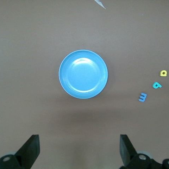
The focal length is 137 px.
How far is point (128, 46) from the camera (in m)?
0.554
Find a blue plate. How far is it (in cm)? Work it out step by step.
Position in the image: (83, 74)
Endpoints: (58, 74), (107, 74)
Size in the image = 107 - 58 = 49 px
True size ≈ 19.8 cm
Depth = focal length * true size / size in the image = 137 * 19.8 / 49 = 55.4 cm
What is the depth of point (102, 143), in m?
0.621
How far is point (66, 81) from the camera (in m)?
0.567
